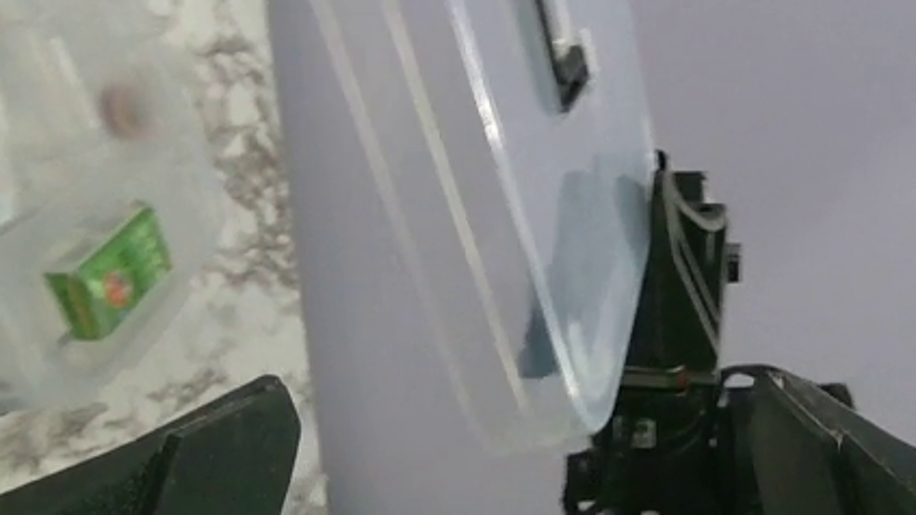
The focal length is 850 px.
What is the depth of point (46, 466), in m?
0.467
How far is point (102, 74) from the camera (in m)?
0.360
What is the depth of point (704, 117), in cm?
77.9
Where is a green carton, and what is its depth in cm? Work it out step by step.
Location: (109, 269)
Opposite edges: (97, 252), (136, 306)
Size in pixels = √((136 − 97)² + (306 − 252)²) = 67 px
Physical size ≈ 2.8 cm
Depth = focal length × physical size / size in pixels = 850 × 2.8 / 67 = 35.5 cm
